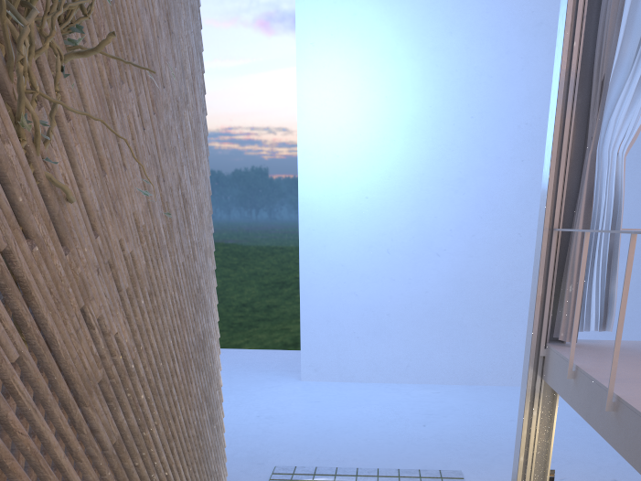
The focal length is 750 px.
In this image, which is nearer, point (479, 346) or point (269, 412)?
point (269, 412)

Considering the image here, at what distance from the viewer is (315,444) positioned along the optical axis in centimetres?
687

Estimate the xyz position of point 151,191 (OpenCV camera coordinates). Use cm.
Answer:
(-63, -15, 315)

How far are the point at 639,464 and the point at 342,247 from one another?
781cm

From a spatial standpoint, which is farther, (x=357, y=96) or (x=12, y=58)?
(x=357, y=96)

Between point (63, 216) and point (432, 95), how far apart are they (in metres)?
8.19

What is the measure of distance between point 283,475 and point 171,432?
2.88 meters

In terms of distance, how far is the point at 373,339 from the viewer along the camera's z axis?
985 cm

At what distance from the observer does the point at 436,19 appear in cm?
974

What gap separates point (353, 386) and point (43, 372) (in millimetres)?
8001

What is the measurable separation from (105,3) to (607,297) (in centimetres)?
224

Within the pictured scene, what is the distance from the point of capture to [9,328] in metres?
1.48

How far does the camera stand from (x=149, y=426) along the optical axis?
2.75 m

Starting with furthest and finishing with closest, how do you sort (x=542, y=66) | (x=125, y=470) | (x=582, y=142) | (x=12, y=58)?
(x=542, y=66) → (x=582, y=142) → (x=125, y=470) → (x=12, y=58)

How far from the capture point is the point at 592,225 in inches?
140

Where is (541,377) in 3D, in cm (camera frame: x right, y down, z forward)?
(104, 59, 357)

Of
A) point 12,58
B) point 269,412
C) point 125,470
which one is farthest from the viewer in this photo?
point 269,412

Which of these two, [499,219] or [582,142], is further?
[499,219]

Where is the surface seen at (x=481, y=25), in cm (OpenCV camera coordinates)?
(177, -216, 971)

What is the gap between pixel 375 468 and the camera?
610 centimetres

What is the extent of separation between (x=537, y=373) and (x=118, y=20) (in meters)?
2.15

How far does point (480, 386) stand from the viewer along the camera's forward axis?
382 inches

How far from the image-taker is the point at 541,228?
3589mm
